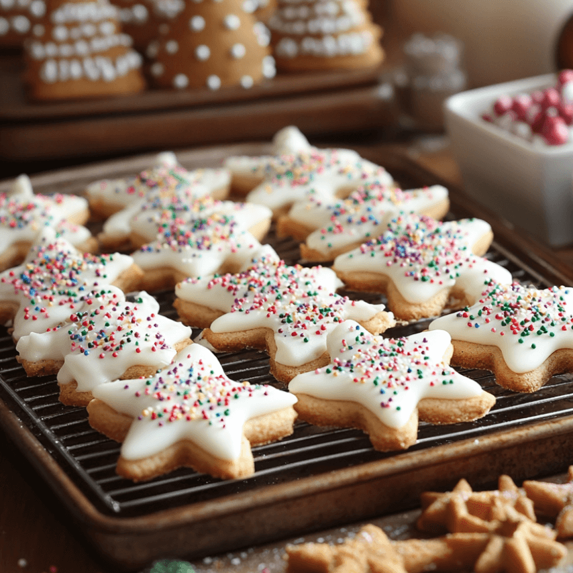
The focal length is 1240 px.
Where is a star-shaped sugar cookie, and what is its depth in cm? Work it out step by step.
Pixel: (275, 313)
Edges: (176, 302), (394, 323)
Apparent span = sqrt((394 - 176)**2 + (323 - 302)**2) = 219 px
Actual span ~ 7.6 cm
Depth = focal length * actual span / apparent span = 1240 * 7.6 / 219 = 43.0 cm
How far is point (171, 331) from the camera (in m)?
0.43
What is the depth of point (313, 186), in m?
0.53
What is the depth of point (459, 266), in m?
0.45
